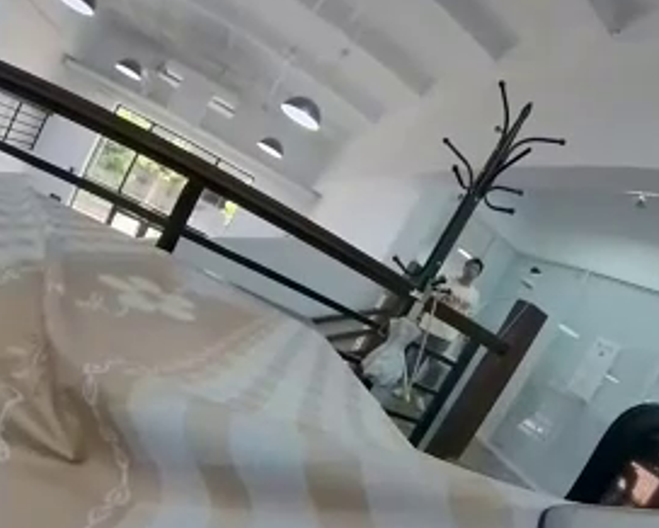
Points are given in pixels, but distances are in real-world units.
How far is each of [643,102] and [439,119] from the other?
8.342 ft

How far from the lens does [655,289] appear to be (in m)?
2.813

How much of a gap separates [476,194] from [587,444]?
10.342 ft

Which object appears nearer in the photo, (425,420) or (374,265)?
(374,265)

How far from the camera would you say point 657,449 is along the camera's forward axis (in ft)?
1.099

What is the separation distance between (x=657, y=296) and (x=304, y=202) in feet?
18.794

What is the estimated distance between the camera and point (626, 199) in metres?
3.089

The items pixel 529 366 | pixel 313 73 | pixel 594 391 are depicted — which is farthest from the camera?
pixel 313 73

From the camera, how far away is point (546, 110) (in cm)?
259.0

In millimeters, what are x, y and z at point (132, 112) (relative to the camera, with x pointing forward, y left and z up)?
(6320, 3399, 2685)

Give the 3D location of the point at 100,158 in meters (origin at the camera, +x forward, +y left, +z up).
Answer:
(6.563, 4.107, 2.026)

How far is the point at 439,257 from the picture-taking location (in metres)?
1.147

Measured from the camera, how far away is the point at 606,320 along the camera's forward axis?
3.145 metres

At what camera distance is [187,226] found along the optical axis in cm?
127.9

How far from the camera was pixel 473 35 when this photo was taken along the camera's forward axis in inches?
142.73

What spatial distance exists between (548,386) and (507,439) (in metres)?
0.804

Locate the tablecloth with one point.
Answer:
(81, 432)

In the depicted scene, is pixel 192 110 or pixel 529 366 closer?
pixel 529 366
